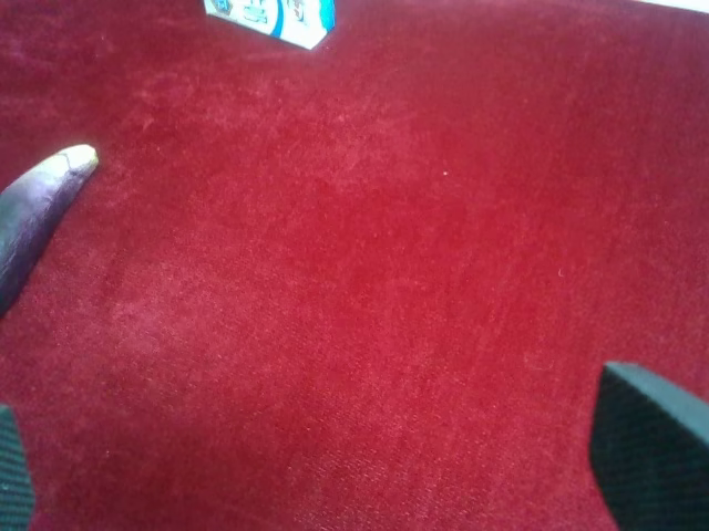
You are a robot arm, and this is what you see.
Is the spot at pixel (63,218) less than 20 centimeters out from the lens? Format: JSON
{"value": false}
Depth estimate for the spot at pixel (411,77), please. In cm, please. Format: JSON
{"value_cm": 54}
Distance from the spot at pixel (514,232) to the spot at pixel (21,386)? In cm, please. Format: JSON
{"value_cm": 31}
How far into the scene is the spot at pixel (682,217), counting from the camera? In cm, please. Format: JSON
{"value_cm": 46}
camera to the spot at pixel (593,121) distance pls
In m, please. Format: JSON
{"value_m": 0.51}
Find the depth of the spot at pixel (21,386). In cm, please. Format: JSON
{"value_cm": 39}
